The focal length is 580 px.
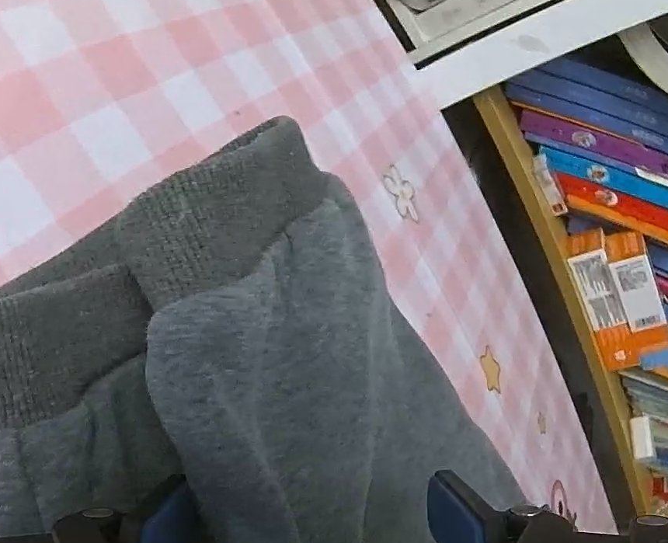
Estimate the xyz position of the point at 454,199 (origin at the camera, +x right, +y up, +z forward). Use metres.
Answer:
(0.095, 0.058, 0.449)

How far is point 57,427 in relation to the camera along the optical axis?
0.420ft

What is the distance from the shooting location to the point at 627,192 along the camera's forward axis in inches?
21.22

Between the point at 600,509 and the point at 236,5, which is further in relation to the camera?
the point at 600,509

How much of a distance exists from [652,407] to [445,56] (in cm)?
49.3

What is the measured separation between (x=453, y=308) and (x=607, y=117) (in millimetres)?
294

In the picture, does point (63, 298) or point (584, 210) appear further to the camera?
point (584, 210)

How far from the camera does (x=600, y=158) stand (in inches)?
21.04

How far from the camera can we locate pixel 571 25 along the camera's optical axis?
0.410 metres

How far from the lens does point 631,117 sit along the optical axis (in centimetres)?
50.7

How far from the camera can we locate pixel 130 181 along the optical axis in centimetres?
19.5

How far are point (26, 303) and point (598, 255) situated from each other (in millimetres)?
521

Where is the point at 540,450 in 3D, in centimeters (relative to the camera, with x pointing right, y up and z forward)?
(17.5, -14.6, 44.9)

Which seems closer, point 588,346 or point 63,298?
point 63,298

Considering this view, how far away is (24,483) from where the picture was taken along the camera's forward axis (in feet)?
0.387

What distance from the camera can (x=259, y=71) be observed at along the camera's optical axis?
284mm

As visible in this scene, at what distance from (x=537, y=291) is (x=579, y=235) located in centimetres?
7.5
